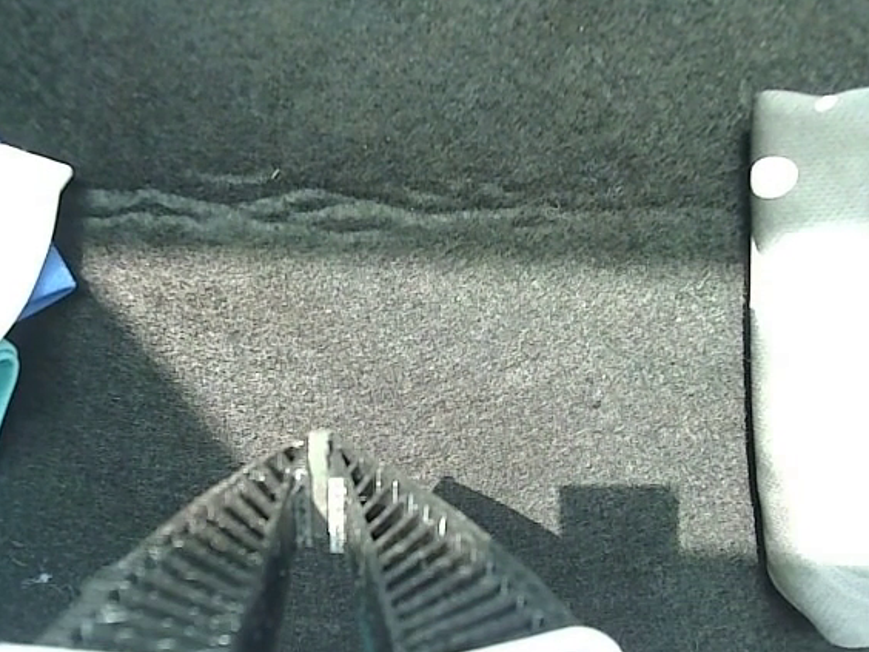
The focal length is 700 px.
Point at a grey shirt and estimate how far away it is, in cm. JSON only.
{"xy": [828, 387], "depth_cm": 20.1}
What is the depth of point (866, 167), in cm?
18.5
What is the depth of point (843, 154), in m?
0.184
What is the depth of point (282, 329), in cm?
19.8
